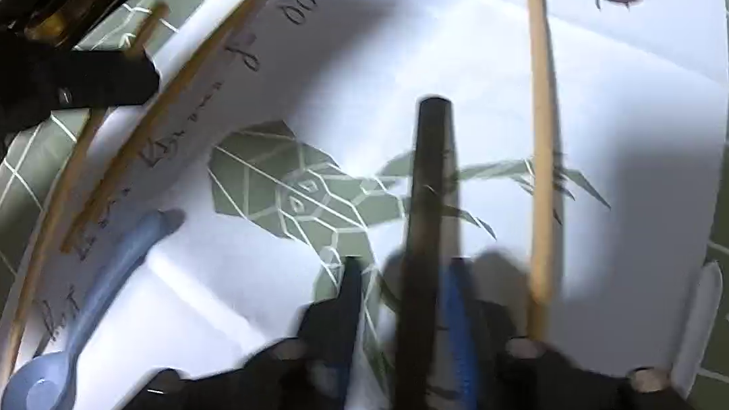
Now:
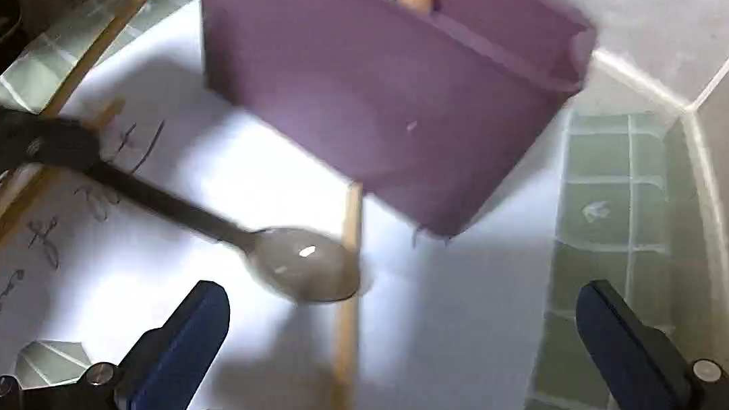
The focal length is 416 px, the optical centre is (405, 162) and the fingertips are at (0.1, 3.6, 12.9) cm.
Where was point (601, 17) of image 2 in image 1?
out of view
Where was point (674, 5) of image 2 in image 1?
out of view
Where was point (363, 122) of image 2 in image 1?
out of view
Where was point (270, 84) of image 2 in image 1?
out of view
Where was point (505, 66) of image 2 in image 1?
out of view
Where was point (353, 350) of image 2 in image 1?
[550, 87]
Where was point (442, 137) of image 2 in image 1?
out of view
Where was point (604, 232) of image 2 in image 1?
out of view
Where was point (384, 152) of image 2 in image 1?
out of view
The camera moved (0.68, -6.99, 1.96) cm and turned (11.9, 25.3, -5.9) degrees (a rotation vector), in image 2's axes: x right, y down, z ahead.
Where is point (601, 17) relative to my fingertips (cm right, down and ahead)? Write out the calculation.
Same point in image 1: out of view, so can't triangulate
Depth by eye ~ 26.1 cm
Right of the camera ~ 14.1 cm
Down from the camera ~ -10.4 cm
Offset = (right, down, depth) - fingertips = (14.1, -10.4, 26.1) - (0.1, 3.6, 12.9) = (14.0, -14.0, 13.2) cm
If I closed now, would that point be between the fingertips? no
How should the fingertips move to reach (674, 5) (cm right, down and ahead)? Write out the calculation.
Same point in image 1: out of view, so can't triangulate
Depth by eye ~ 23.1 cm
Right of the camera ~ 18.9 cm
Down from the camera ~ -11.0 cm
Offset = (right, down, depth) - fingertips = (18.9, -11.0, 23.1) - (0.1, 3.6, 12.9) = (18.8, -14.6, 10.2) cm
If I closed now, would that point be between the fingertips? no
